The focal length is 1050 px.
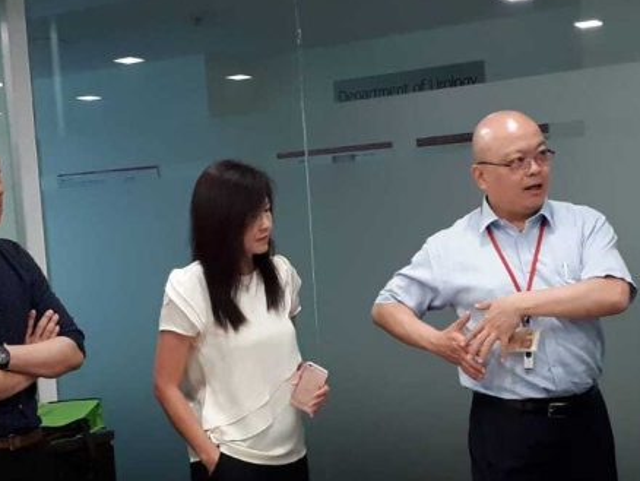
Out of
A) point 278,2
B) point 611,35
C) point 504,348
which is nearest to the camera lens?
point 504,348

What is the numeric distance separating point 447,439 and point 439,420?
0.28 ft

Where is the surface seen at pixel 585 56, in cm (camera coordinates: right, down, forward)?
(98, -68, 391)

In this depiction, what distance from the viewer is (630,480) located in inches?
150

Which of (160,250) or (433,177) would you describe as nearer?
(433,177)

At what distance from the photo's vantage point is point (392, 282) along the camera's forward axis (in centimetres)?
315

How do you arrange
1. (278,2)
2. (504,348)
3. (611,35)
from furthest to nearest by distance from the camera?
(278,2) > (611,35) > (504,348)

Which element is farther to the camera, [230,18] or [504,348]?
[230,18]

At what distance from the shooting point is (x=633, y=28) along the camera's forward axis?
380cm

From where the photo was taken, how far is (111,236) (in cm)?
517

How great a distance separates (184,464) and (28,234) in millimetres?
1409

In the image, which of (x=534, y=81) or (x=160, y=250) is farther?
(x=160, y=250)

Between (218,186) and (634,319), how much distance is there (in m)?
1.68

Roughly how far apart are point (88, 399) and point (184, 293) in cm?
190

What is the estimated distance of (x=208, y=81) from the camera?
4855mm

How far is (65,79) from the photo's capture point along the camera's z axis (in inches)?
209

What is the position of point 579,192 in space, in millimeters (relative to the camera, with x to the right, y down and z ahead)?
(968, -179, 3898)

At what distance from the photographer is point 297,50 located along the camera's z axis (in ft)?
15.1

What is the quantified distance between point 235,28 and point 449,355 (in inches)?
95.0

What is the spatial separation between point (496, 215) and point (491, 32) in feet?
4.16

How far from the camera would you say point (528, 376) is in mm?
2878

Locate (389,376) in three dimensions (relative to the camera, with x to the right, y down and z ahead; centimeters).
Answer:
(29, 57, 437)

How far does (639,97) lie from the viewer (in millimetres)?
3787
